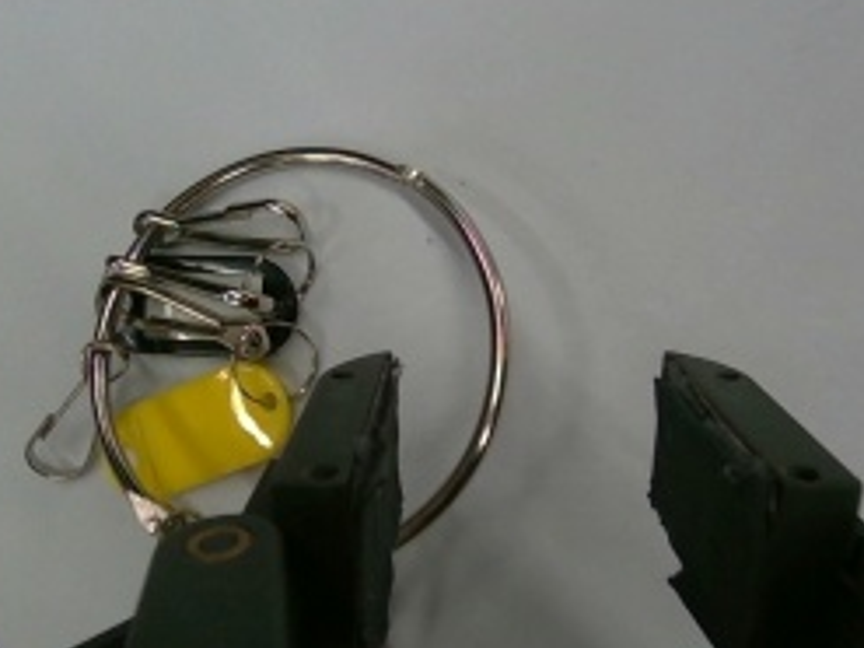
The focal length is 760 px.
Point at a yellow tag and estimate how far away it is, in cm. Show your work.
Location: (187, 436)
Opposite edges: (189, 378), (230, 475)
Size in the image = sqrt((230 - 189)^2 + (475 - 378)^2) = 105 px
Real size ≈ 2.3 cm
Depth = focal length * real size / size in the image = 760 * 2.3 / 105 = 16.6 cm
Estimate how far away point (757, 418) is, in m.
0.083
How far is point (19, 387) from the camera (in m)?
0.178
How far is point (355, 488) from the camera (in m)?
0.075
